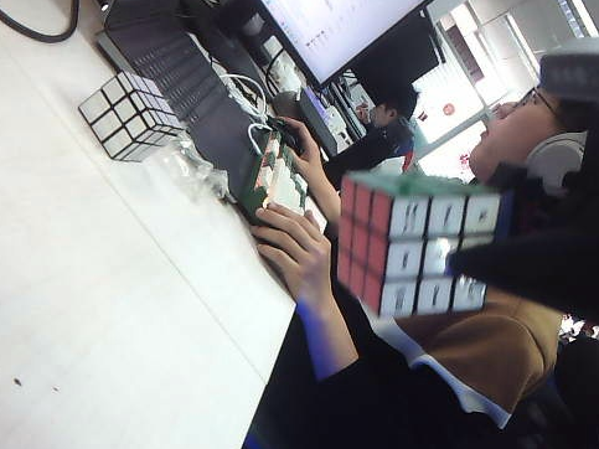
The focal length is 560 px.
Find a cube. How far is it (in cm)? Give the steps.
Location: (128, 114)
Edges: (98, 139), (161, 94)
Size in the image = √((161 - 98)² + (139 - 94)²) = 77 px
Physical size ≈ 7.5 cm
Distance = focal length · physical size / size in the image = 560 · 7.5 / 77 = 54.5 cm
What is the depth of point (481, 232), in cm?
26.3
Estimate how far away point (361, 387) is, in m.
0.793
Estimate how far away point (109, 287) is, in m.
0.415
